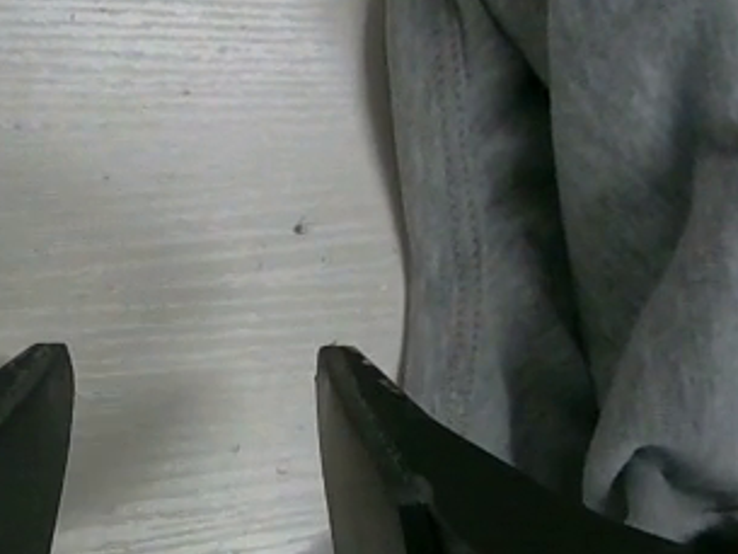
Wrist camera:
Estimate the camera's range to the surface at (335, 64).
18.1 centimetres

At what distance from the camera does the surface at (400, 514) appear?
8.4 centimetres

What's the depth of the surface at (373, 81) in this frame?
18.6 centimetres

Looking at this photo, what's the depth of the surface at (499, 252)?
20.2 centimetres

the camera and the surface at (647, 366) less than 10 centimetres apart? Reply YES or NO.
NO

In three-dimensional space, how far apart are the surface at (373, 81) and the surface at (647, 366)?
7.4 centimetres

